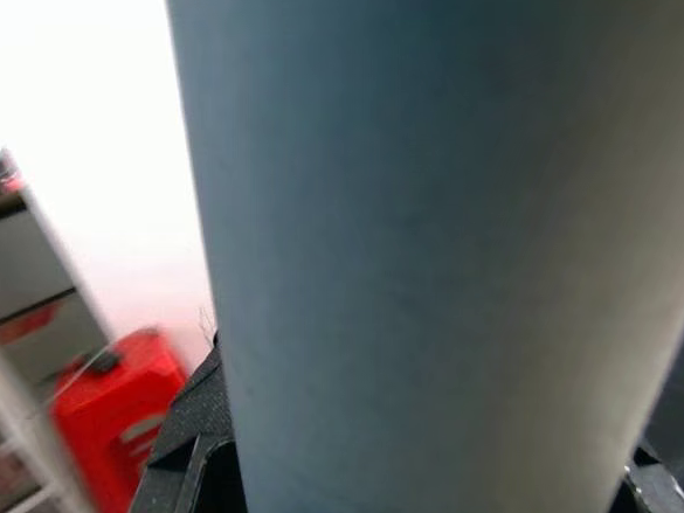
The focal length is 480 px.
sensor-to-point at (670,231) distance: 4 centimetres
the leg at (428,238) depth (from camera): 4 centimetres
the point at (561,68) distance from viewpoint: 4 centimetres
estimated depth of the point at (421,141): 4 centimetres
